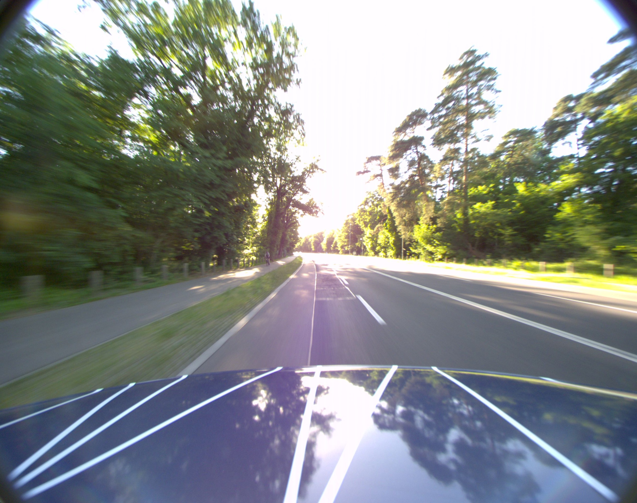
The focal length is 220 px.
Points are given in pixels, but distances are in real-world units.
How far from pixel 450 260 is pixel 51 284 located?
30381mm

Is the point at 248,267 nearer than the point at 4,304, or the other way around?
the point at 4,304

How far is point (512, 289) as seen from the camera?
8.86 meters

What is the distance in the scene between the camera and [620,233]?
57.2 ft

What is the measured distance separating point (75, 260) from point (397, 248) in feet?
135

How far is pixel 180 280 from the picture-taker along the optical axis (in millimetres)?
11785

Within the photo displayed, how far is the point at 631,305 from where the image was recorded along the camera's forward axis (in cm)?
616

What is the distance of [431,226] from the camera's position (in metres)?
29.5

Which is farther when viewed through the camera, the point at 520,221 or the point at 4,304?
the point at 520,221

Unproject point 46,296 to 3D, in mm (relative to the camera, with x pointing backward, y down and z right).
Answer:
(-6553, 1248, -7996)

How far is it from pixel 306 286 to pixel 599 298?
33.2ft

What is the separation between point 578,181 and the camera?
2449 centimetres

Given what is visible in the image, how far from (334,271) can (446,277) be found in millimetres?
7911

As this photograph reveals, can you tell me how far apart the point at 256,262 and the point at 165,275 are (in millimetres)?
16584

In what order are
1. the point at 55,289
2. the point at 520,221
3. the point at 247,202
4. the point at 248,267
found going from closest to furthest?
1. the point at 55,289
2. the point at 247,202
3. the point at 248,267
4. the point at 520,221

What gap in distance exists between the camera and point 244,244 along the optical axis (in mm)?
26893

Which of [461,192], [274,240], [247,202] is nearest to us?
[247,202]

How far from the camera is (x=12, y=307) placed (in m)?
5.90

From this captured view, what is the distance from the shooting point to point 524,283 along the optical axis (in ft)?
33.2

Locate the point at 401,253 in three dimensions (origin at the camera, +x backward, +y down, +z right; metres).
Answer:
(-41.75, -0.06, 15.30)

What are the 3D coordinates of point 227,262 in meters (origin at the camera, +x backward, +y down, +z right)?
(-20.77, 0.77, -8.60)

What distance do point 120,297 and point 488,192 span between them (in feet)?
152
